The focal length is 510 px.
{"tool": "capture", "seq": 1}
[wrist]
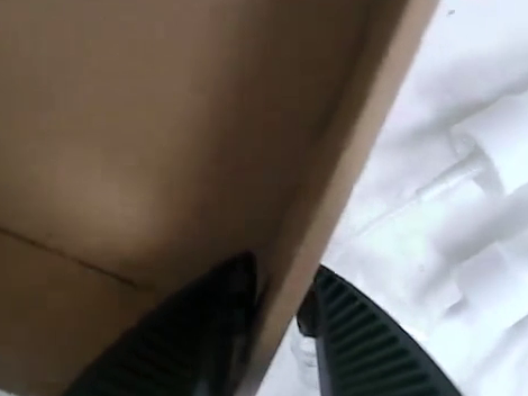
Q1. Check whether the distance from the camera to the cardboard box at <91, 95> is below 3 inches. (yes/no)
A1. no

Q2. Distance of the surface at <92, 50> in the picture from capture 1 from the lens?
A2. 5.4 inches

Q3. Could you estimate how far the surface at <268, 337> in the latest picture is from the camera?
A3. 4.2 inches

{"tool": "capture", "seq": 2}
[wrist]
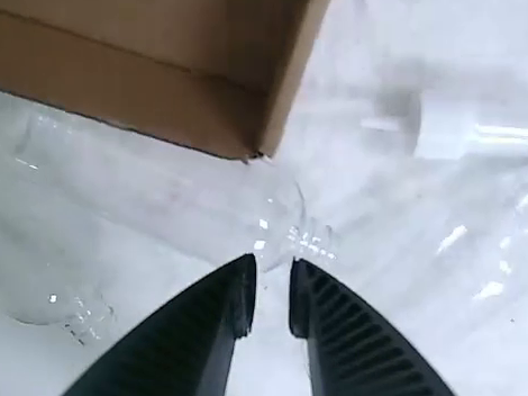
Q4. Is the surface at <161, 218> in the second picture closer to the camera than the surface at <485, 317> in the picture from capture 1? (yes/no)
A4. no

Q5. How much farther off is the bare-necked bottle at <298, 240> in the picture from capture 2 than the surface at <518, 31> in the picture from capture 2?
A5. 1.7 inches

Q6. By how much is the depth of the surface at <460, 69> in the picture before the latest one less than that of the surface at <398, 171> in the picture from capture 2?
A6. 2.0 inches

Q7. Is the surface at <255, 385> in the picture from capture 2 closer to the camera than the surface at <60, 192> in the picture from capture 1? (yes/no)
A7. no

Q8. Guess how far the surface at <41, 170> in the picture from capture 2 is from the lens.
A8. 8.1 inches

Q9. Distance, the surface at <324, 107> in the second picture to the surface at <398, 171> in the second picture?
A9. 1.5 inches

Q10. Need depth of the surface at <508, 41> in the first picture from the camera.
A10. 5.5 inches

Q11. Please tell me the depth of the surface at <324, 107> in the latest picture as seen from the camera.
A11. 7.2 inches

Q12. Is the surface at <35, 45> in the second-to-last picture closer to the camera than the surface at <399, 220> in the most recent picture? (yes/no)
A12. yes

